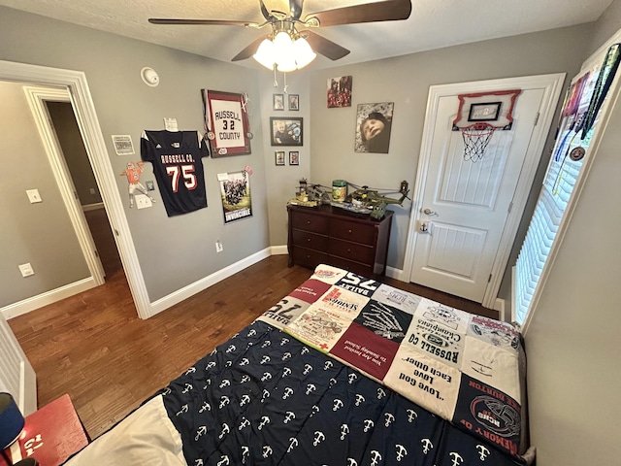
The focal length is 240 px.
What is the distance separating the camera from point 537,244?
63.9 inches

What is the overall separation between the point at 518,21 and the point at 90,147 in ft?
10.4

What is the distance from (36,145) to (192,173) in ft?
4.74

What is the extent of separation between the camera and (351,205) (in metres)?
2.75

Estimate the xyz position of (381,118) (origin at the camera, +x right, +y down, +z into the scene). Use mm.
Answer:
(750, -1199, 2562)

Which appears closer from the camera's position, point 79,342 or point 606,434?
point 606,434

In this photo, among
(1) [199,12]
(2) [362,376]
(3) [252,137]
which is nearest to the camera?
(2) [362,376]

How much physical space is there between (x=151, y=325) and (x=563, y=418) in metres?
2.73

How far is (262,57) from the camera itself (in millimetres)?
1365

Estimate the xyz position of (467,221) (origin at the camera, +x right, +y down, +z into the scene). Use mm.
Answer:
(1530, -109, 2379)

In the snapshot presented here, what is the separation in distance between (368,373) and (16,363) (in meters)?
2.17

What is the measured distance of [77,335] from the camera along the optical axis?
2135mm

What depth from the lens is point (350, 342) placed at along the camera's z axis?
1.34m

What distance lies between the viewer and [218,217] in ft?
9.20

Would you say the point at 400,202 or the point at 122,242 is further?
the point at 400,202

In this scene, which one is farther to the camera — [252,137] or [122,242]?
[252,137]

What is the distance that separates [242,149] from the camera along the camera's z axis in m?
2.79

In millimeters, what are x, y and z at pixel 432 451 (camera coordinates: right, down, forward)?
(441, 792, 882)

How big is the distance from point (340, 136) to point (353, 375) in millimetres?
2490

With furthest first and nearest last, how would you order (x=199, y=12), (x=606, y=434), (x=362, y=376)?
(x=199, y=12) → (x=362, y=376) → (x=606, y=434)

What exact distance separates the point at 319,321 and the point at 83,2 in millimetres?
2299

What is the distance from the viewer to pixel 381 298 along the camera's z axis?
1673 millimetres

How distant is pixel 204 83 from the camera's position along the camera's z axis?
235 cm
